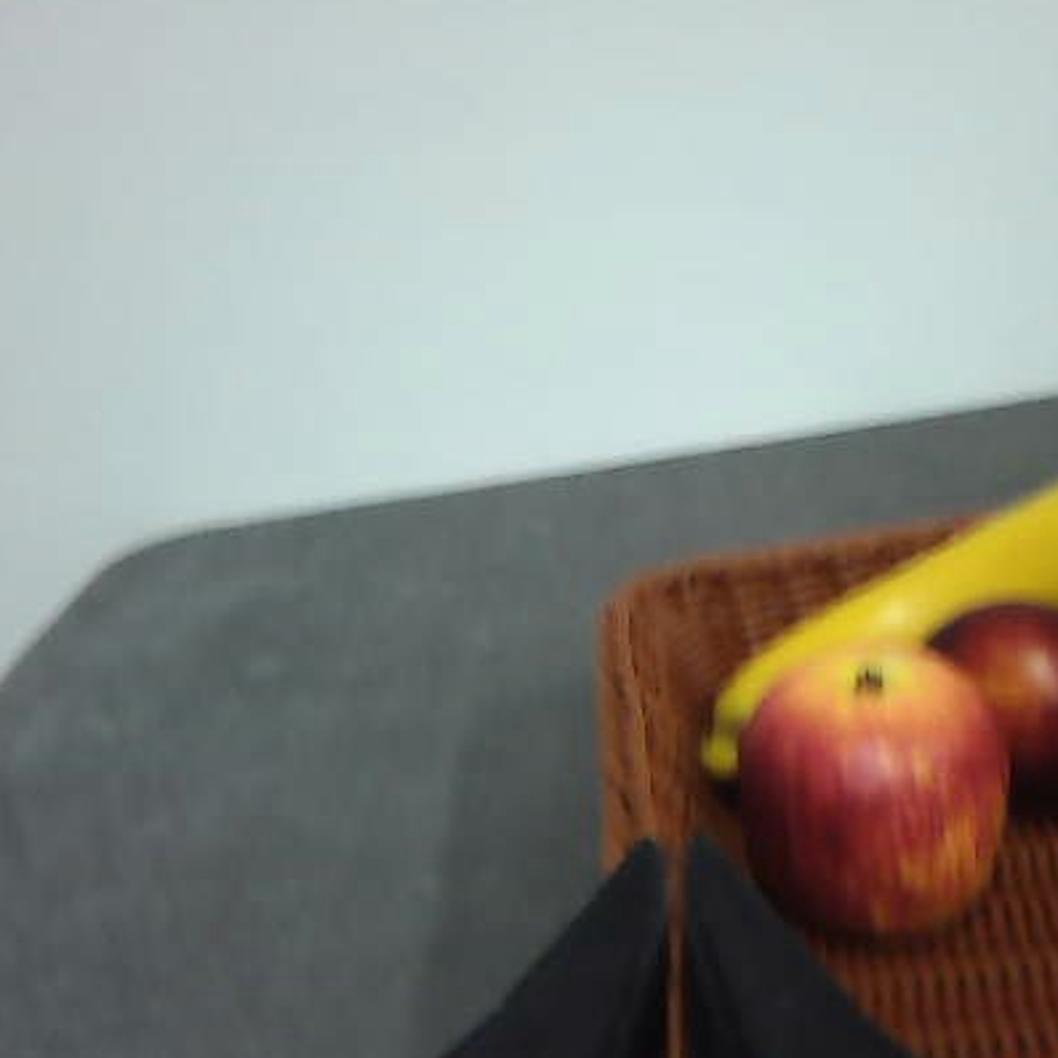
the apple at (872, 755) depth: 288 millimeters
the apple at (872, 755) measured width: 65 millimeters
